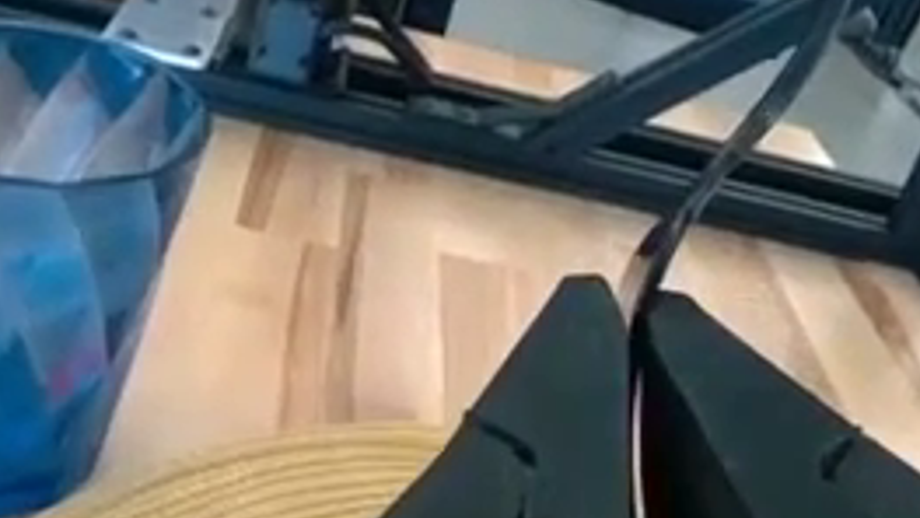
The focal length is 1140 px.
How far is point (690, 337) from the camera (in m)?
0.09
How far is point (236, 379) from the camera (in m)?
0.38
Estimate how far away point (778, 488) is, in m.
0.07
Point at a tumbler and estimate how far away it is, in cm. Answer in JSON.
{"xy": [8, 271], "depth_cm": 26.2}
